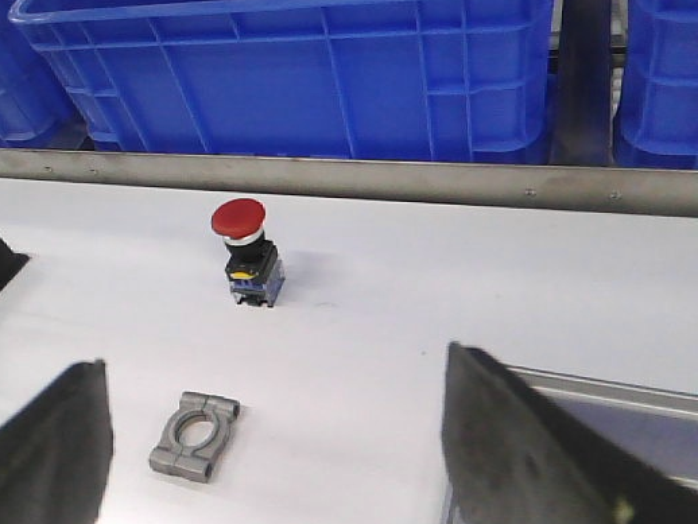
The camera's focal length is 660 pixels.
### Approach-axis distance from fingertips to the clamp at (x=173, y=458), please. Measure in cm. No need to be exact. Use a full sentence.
The approach-axis offset between the TCP and the clamp at (x=173, y=458) is 22 cm.

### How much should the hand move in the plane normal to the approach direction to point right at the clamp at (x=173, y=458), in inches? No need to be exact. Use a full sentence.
The alignment correction needed for the clamp at (x=173, y=458) in the gripper frame is 2 in to the left and 8 in down.

